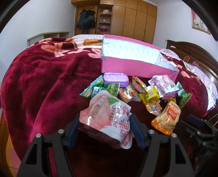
* **the purple tin seen at column 116, row 80 depth estimate:** 17.4 centimeters
* **the spot at column 66, row 49 farther than the open pink box seen at column 136, row 64 by:** 16.3 centimeters
* **larger camera distance the orange pack seen at column 167, row 117 or the spot at column 72, row 97:** The spot at column 72, row 97
